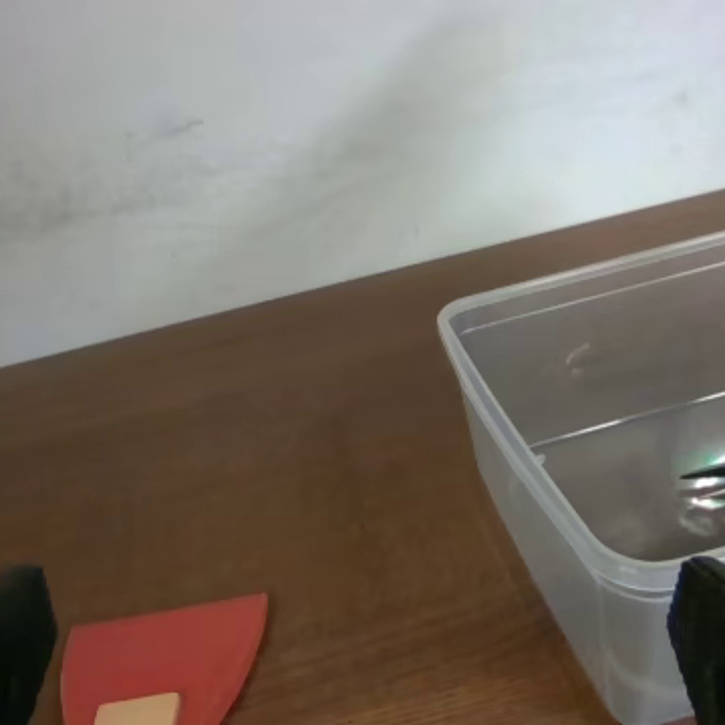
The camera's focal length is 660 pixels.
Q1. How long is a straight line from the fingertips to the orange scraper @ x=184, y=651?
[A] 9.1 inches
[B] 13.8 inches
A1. A

